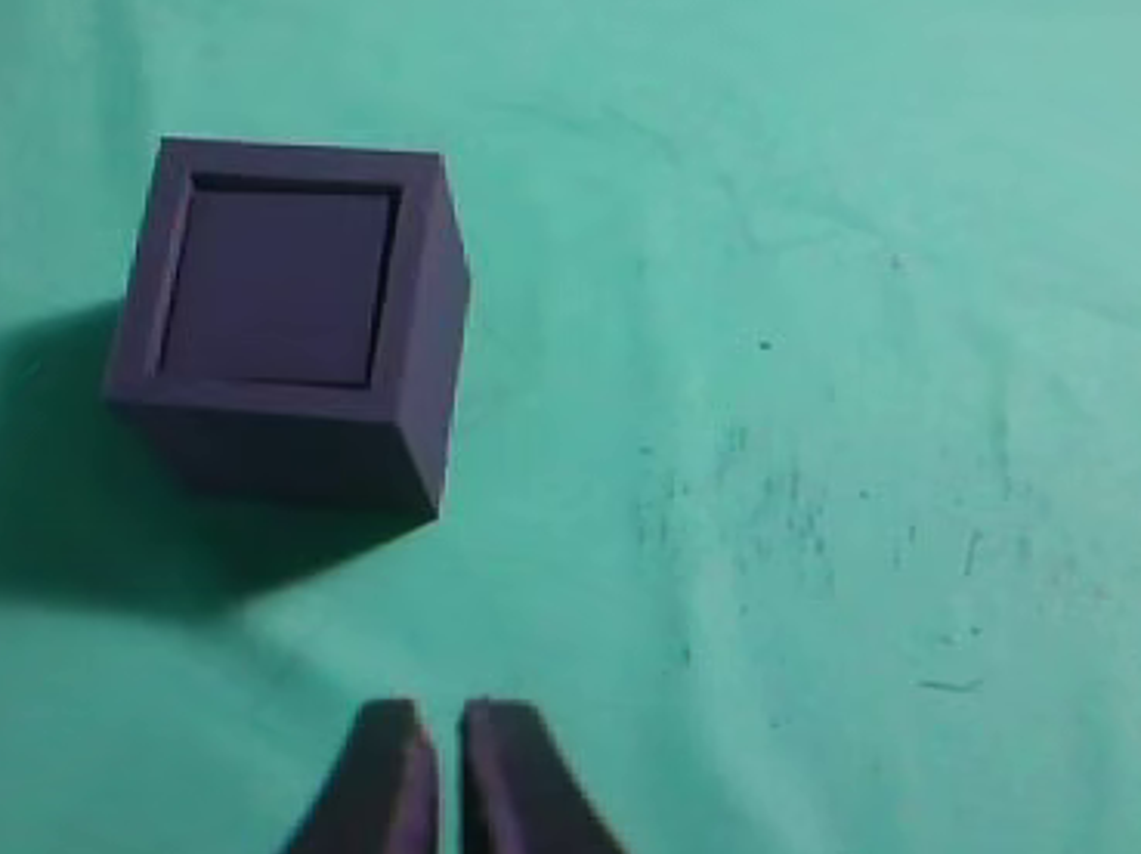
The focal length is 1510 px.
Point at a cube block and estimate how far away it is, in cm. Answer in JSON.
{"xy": [279, 283], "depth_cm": 40.4}
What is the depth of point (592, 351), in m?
0.472
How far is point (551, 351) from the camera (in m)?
0.474
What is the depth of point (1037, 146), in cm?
47.9
